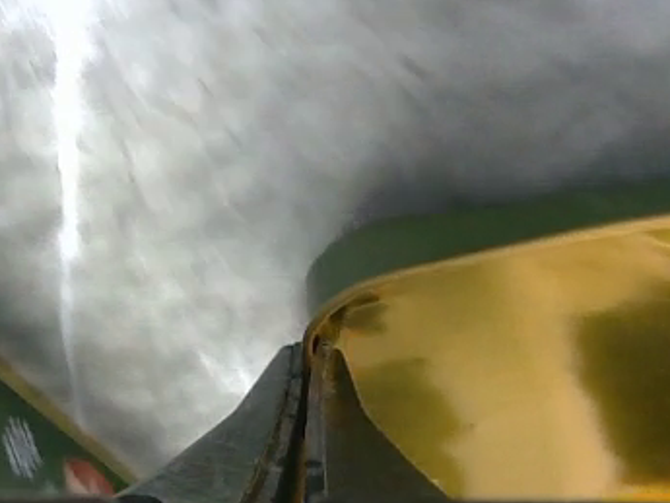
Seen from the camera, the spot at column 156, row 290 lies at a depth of 145 millimetres.
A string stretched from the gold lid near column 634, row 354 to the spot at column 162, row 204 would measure 102 millimetres.
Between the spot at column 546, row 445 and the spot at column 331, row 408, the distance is 92 millimetres.
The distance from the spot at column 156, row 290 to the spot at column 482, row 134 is 67 millimetres.
